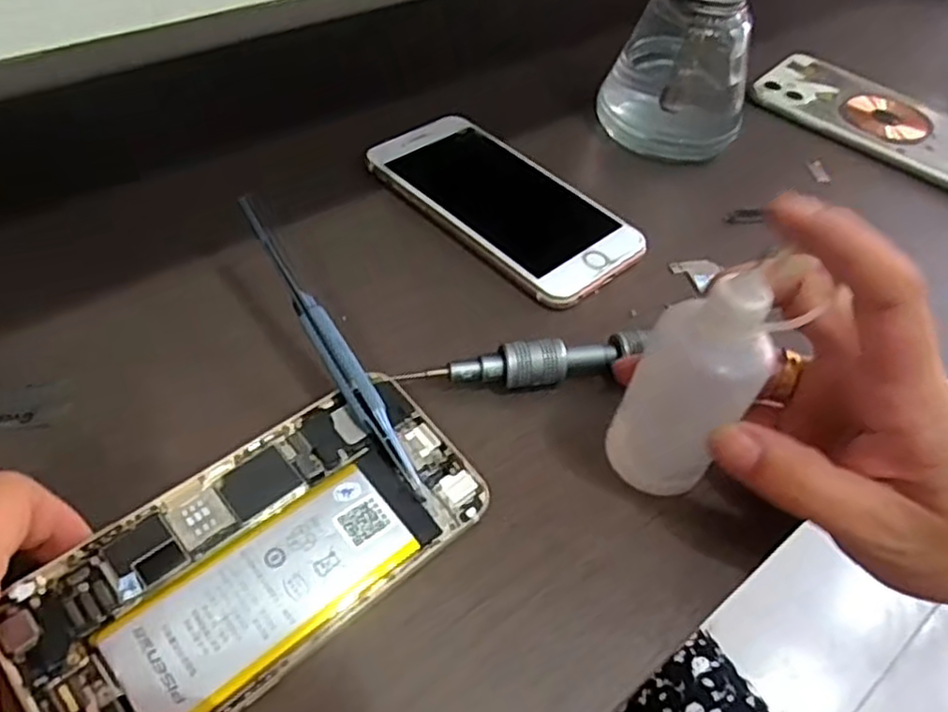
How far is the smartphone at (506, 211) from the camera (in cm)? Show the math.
Edge pixels: (391, 137), (608, 282)
Physical span across the view ≈ 12.5 cm
Span in the image = sqrt((608 - 391)^2 + (282 - 137)^2) = 261 px
Focal length ≈ 710 px
Depth = focal length * physical span / span in the image = 710 * 12.5 / 261 = 34.0 cm
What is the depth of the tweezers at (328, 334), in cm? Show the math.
Edge pixels: (251, 202), (420, 499)
Physical span across the view ≈ 12.0 cm
Span in the image = sqrt((420 - 251)^2 + (499 - 202)^2) = 342 px
Depth = focal length * physical span / span in the image = 710 * 12.0 / 342 = 24.9 cm
